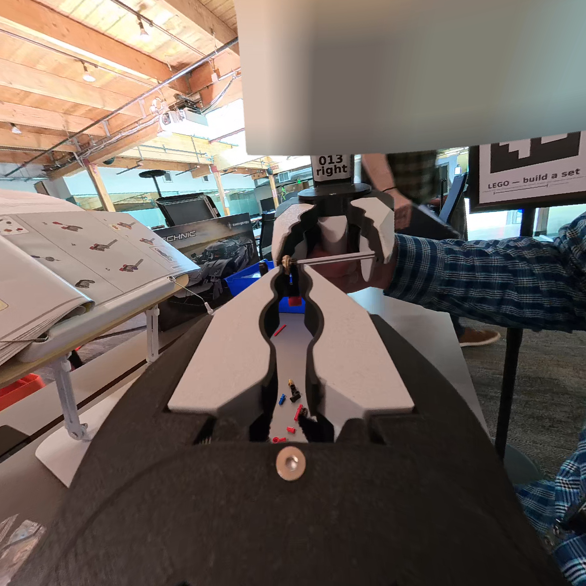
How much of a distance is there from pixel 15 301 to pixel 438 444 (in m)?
0.36

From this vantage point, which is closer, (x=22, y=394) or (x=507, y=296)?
(x=507, y=296)

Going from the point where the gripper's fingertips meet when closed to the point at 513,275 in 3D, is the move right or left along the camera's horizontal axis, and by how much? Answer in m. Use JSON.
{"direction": "right", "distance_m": 0.265}

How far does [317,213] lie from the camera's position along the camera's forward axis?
218 millimetres

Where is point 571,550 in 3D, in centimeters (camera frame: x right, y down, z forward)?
(18.5, 17.1, 16.4)

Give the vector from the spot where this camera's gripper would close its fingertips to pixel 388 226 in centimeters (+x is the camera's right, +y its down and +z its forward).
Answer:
(6.3, -2.8, 1.1)

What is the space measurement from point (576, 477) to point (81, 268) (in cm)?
57.7

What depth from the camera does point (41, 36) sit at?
2598mm

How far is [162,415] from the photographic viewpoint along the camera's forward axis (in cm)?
6.2

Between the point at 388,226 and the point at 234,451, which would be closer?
the point at 234,451

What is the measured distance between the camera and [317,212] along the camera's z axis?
0.22 meters

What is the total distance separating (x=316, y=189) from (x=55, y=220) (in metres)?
0.40

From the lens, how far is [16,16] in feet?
7.90

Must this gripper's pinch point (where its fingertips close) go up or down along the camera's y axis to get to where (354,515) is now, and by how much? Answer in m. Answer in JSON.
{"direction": "down", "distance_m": 0.054}

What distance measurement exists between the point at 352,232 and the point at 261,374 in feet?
0.61

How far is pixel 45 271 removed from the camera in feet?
0.91

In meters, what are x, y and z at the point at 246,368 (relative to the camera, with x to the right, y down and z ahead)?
(-0.014, 0.023, 0.073)

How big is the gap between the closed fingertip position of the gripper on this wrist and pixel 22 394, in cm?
222.2

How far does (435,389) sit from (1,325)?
13.54 inches

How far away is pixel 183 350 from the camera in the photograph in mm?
80

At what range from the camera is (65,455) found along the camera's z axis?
32.2cm

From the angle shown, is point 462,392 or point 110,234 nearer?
point 462,392

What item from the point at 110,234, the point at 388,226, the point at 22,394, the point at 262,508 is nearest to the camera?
the point at 262,508

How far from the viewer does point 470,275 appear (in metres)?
0.30

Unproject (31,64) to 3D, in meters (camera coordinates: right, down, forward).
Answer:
(-3.527, -3.082, 3.321)

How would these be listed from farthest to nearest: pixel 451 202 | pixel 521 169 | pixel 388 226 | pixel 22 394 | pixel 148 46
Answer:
pixel 148 46 > pixel 451 202 > pixel 22 394 > pixel 521 169 > pixel 388 226

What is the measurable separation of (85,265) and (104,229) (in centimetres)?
11.3
